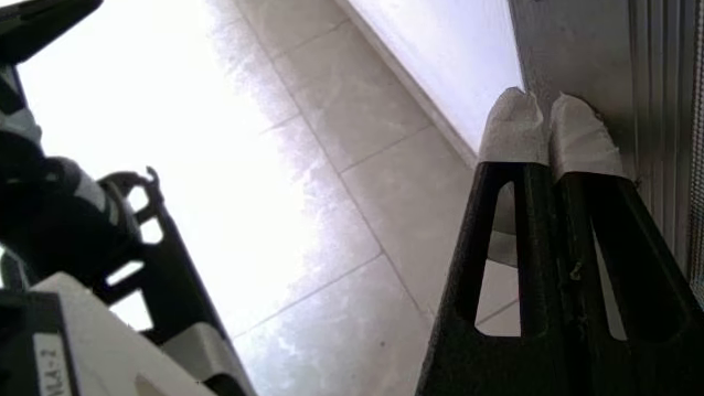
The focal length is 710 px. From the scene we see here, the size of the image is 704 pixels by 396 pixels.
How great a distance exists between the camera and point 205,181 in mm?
2112

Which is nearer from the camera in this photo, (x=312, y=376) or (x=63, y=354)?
(x=63, y=354)

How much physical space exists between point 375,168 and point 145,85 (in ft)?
3.17

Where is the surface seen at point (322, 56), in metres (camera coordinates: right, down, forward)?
(-0.087, -0.447, 2.288)

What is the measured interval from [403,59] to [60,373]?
5.626 feet

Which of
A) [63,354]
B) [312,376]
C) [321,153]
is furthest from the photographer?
[321,153]

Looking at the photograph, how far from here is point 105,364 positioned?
35.2 cm

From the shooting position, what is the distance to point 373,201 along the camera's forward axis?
1858mm

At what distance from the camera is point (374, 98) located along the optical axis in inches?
82.35

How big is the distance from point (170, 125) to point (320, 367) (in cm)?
103.7

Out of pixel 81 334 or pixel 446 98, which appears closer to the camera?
pixel 81 334

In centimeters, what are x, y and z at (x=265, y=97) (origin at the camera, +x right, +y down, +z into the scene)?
(-25.6, -31.1, 226.2)

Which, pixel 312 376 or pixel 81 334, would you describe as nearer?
pixel 81 334

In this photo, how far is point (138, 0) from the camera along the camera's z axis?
2.81 meters

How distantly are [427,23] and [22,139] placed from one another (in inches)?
42.49

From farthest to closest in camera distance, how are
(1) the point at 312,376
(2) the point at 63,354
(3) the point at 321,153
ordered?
(3) the point at 321,153
(1) the point at 312,376
(2) the point at 63,354

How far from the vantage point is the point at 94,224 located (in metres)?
0.66

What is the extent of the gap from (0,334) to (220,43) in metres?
2.27

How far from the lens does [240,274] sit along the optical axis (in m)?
1.86

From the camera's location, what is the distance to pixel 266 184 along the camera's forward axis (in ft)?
6.65

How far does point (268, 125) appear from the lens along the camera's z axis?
2.17m

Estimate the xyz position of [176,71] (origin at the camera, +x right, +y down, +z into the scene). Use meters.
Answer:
(-0.568, -0.424, 2.482)

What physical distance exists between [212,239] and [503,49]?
1.07 m
